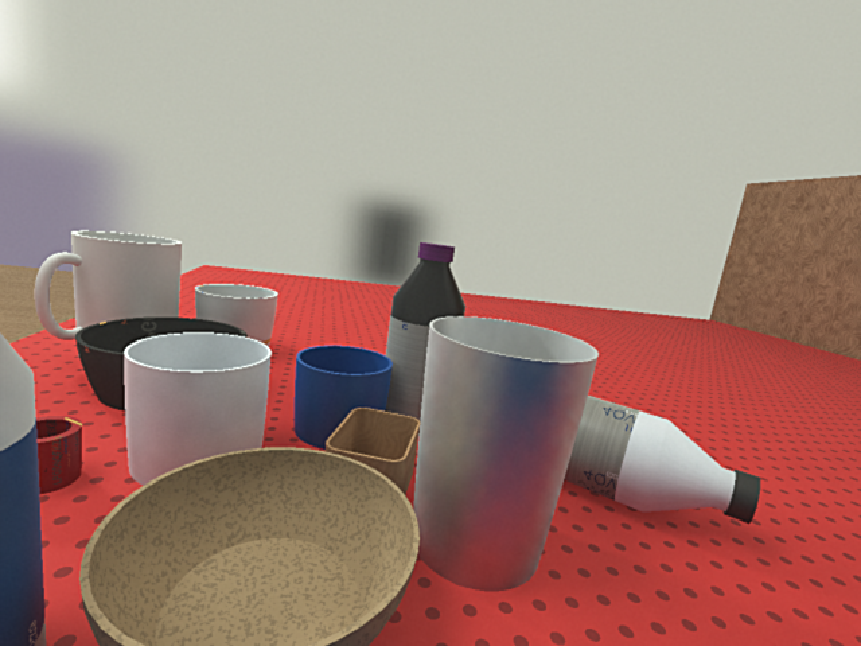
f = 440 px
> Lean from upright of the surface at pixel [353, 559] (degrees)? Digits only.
43
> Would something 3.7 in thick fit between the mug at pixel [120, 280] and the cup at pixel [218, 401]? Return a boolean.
true
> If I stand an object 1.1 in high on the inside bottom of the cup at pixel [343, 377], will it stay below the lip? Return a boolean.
true
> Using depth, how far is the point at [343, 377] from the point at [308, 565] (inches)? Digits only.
5.1
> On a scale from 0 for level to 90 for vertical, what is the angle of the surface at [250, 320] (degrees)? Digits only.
85
